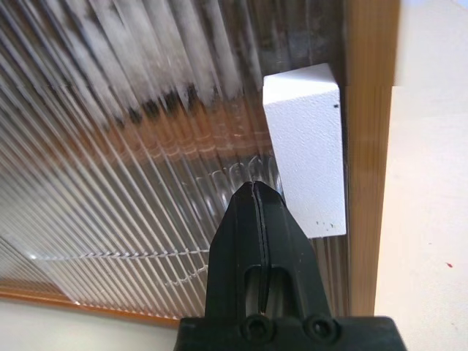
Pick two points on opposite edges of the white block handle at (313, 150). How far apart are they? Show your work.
Physical size: about 1.9 cm
Endpoints: (274, 155), (342, 148)
Size in pixels = sqrt((342 - 274)^2 + (155 - 148)^2) = 68 px
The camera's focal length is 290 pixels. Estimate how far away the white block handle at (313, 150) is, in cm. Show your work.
Distance from the camera = focal length * physical size / size in pixels = 290 * 1.9 / 68 = 8.1 cm
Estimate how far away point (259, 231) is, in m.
0.076
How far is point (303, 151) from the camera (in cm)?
8.1
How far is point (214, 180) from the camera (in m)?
0.115
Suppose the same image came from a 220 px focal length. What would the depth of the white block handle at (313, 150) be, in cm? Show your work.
Distance from the camera = focal length * physical size / size in pixels = 220 * 1.9 / 68 = 6.1 cm
